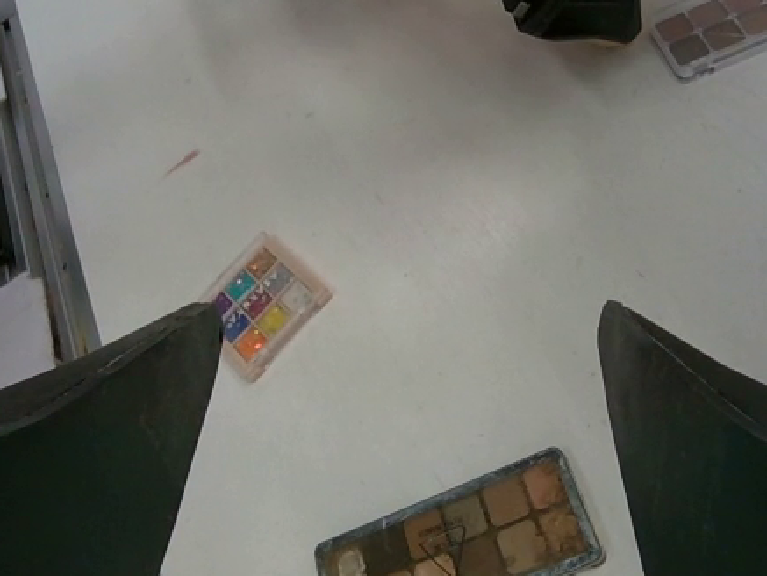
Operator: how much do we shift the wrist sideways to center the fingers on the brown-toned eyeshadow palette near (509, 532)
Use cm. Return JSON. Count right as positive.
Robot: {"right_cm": 3.9}
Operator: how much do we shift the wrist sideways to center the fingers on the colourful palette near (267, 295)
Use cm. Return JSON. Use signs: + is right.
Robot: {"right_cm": -10.0}
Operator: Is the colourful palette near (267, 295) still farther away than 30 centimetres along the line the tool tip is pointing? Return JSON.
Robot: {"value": false}
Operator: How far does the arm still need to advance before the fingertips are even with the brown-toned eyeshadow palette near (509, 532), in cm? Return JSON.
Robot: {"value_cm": 1.3}
